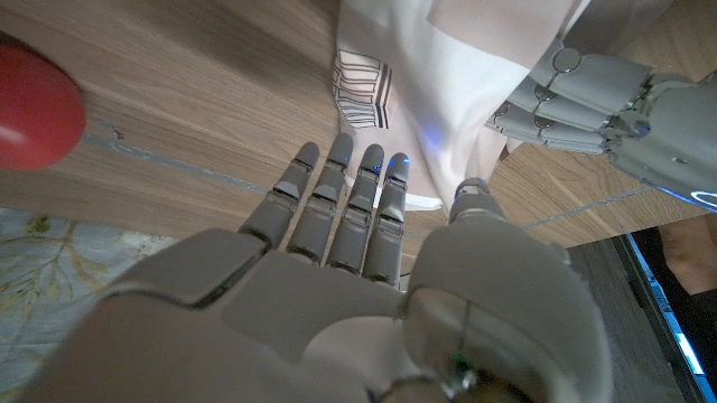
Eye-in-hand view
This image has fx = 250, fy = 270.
Measured from the camera, pixel x=604, y=232 is 51.5 cm away.
The 3D distance between pixel x=654, y=307 and pixel x=81, y=105 comes to 207.8 cm.
Pixel x=81, y=105 sits 20.0 cm from the camera.
The distance of pixel x=270, y=156 from pixel x=604, y=232 is about 65.6 cm.
The Euclidean distance from pixel x=140, y=161 to pixel x=249, y=116 measures 16.1 cm.
Between pixel x=140, y=161 and pixel x=249, y=116, the one more in the foreground is pixel x=249, y=116.
Pixel x=185, y=88 lies at roughly 20.9 cm from the camera.
